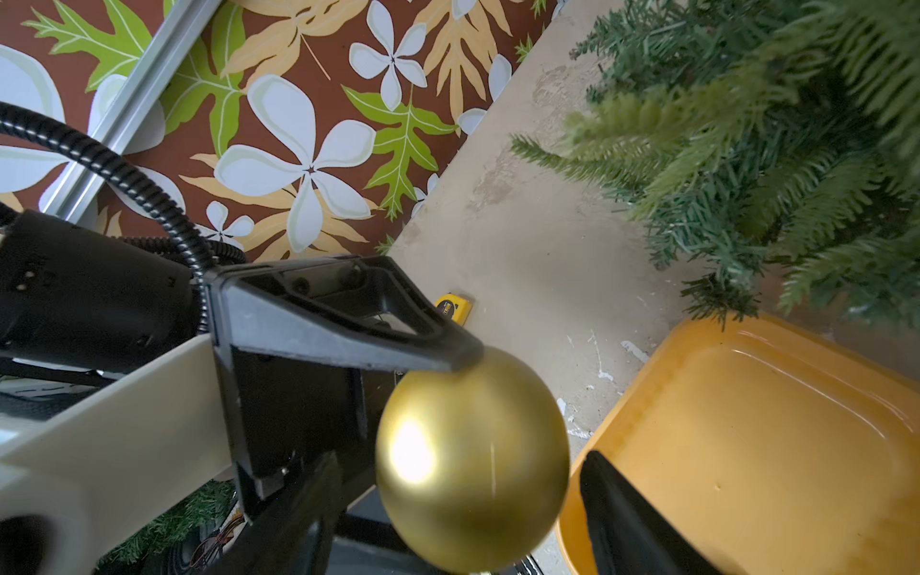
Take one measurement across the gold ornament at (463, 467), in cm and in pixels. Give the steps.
Real size ≈ 5.5 cm
Endpoints: (380, 494), (566, 435)
Apparent size = sqrt((566 - 380)^2 + (494 - 435)^2) = 195 px
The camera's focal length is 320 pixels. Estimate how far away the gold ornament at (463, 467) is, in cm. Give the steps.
Distance from the camera = focal length * real size / apparent size = 320 * 5.5 / 195 = 9.0 cm
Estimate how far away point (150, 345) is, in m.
0.150
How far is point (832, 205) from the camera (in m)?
0.153
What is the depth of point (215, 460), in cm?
11.4
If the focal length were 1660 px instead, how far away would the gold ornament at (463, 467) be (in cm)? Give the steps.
Distance from the camera = focal length * real size / apparent size = 1660 * 5.5 / 195 = 46.8 cm
